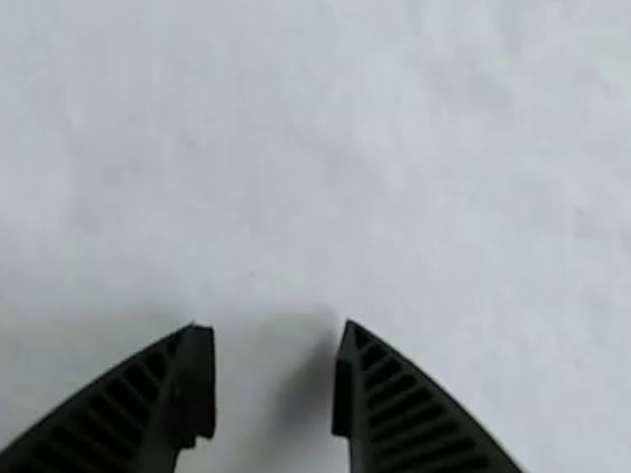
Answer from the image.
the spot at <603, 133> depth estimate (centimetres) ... 14.6
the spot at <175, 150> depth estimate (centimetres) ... 14.2
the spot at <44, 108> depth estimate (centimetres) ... 14.0
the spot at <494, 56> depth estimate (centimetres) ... 14.5
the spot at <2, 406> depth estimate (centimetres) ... 14.0
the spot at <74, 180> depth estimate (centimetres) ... 14.0
